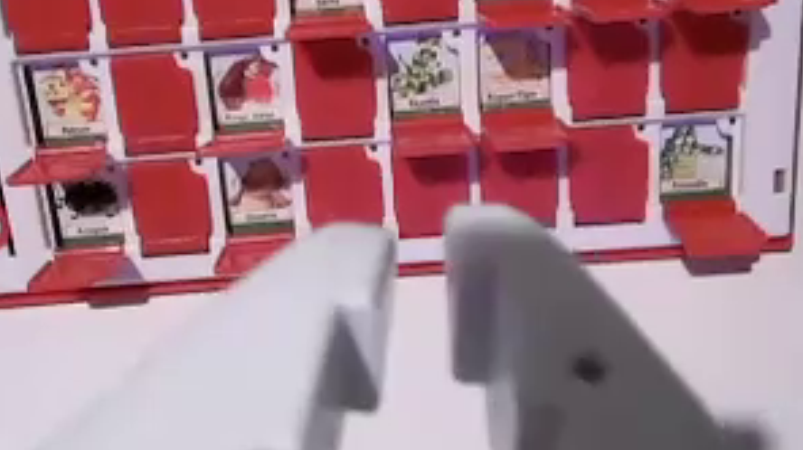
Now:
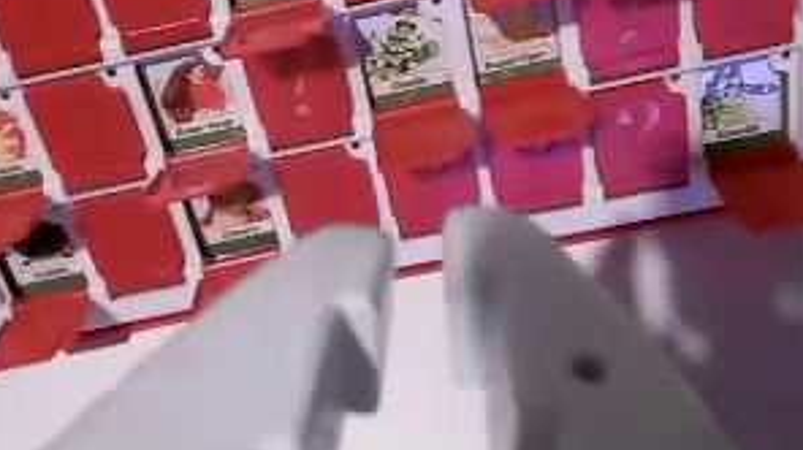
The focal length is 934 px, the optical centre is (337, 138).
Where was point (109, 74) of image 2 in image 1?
[182, 56]
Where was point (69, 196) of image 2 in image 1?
[126, 156]
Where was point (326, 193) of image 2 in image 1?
[342, 188]
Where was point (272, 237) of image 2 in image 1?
[289, 223]
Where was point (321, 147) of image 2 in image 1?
[344, 144]
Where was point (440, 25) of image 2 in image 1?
[456, 56]
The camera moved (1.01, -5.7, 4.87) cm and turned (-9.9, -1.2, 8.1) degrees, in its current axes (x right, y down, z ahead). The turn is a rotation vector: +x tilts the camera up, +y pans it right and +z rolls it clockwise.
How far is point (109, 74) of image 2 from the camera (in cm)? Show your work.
Same point in image 1: (182, 56)
Lens distortion: small
Without the rotation = (182, 56) rotated by (9.9, 1.2, -8.1) degrees = (176, -87)
Shift in y = -87 - 74 = -161 px
Pixels from centre = -87 - 138 = -225 px
Depth = (focal length * move down - pixels from centre * move ahead) / shift = (934 * (-5.7) - (-225) * 4.87) / (-161) = (-5323.8 - (-1095.75)) / (-161) = -4228.05 / (-161) = 26.3 cm
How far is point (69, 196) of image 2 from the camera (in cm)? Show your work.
Same point in image 1: (126, 156)
Lens distortion: small
Without the rotation = (126, 156) rotated by (9.9, 1.2, -8.1) degrees = (138, 23)
Shift in y = 23 - 196 = -173 px
Pixels from centre = 23 - 138 = -115 px
Depth = (focal length * move down - pixels from centre * move ahead) / shift = (934 * (-5.7) - (-115) * 4.87) / (-173) = (-5323.8 - (-560.05)) / (-173) = -4763.75 / (-173) = 27.5 cm
